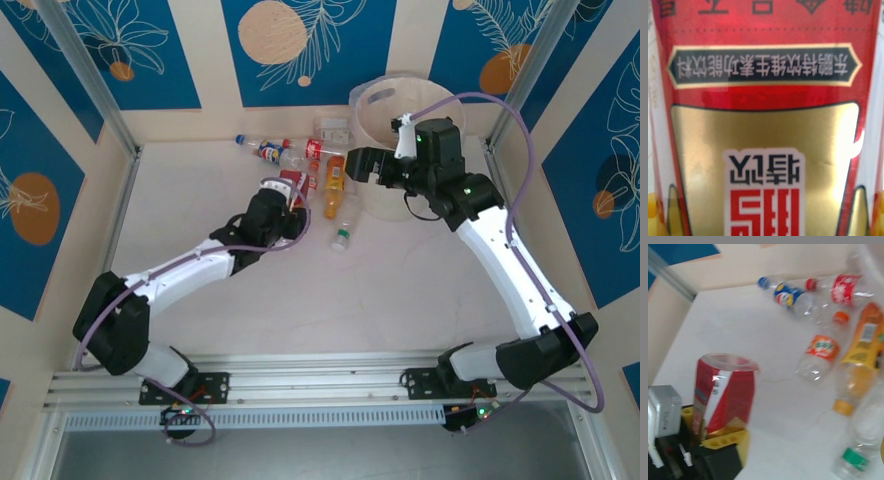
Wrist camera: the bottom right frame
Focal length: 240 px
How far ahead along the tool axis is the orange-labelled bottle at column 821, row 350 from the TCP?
32 centimeters
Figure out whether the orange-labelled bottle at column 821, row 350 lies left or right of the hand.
Right
